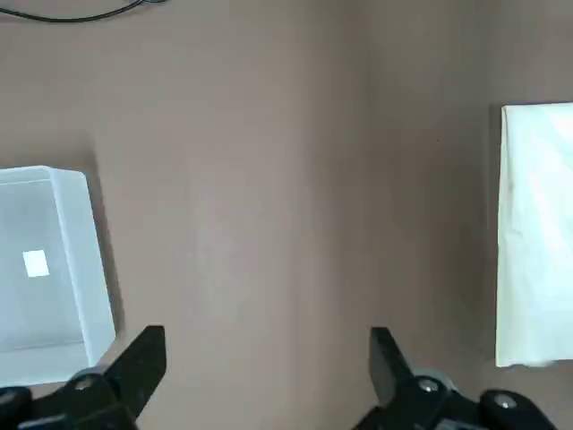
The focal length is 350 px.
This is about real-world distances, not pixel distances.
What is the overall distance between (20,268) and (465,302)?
785mm

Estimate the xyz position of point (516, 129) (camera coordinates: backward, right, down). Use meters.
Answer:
(-0.579, 0.384, -0.152)

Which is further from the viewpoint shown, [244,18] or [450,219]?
[450,219]

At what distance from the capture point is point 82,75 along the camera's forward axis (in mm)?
556

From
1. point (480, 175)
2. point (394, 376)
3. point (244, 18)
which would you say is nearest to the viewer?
point (394, 376)

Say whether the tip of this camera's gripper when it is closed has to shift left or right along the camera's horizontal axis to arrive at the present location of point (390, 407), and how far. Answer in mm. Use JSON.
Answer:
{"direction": "right", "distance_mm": 33}

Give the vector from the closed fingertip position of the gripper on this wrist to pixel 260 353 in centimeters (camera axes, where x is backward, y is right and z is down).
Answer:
(-47.3, -4.1, 19.2)

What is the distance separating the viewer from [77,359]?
1.821 ft

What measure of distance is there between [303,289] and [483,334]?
1.131 ft

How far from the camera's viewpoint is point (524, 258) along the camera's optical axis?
0.613 m

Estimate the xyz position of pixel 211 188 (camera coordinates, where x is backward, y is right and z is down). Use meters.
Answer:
(-0.586, -0.129, -0.053)

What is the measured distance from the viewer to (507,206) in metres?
0.599

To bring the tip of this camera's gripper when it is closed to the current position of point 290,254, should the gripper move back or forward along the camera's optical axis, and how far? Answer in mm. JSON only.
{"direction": "forward", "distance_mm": 450}

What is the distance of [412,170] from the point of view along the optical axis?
592 mm

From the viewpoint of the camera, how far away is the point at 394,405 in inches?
3.39

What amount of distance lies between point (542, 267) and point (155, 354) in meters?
0.701

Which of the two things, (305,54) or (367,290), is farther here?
(367,290)

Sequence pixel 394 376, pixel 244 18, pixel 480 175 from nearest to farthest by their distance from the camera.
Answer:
pixel 394 376
pixel 244 18
pixel 480 175

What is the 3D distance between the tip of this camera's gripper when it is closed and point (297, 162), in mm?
454

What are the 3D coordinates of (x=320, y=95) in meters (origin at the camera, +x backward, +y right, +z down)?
(-0.571, 0.054, -0.205)

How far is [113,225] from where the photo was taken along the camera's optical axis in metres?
0.590

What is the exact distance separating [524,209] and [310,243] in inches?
14.89

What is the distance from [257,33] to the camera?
1.821 feet

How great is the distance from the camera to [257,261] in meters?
0.606

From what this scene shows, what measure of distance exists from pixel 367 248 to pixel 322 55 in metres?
0.332

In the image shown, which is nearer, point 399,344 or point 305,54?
point 305,54

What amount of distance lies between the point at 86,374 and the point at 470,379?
2.380 feet
